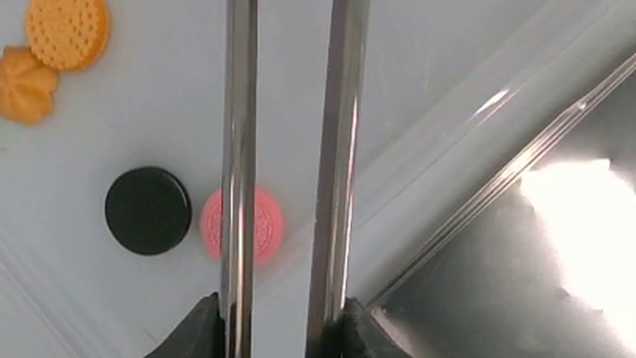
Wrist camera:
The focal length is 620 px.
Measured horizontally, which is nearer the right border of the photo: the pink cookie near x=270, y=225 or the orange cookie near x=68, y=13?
the pink cookie
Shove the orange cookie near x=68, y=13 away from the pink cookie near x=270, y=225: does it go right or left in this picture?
left
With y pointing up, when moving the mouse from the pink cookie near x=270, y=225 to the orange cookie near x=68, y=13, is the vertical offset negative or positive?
positive
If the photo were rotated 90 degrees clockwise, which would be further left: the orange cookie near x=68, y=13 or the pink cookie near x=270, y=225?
the pink cookie
